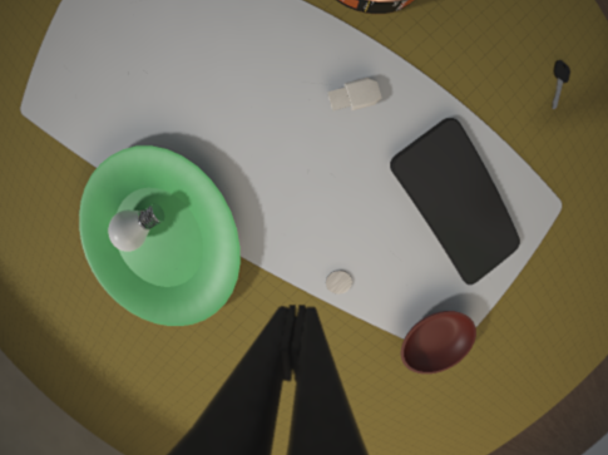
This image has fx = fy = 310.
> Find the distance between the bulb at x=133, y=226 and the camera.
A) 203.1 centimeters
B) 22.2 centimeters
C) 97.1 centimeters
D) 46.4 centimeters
B
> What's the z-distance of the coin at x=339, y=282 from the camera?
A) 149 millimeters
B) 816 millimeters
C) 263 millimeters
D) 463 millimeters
C
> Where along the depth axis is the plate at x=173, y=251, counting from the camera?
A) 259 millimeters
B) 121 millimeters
A
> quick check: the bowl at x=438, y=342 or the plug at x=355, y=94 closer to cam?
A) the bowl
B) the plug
B
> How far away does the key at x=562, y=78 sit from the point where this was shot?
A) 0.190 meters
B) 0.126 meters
A
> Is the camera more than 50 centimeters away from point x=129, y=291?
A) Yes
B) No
B
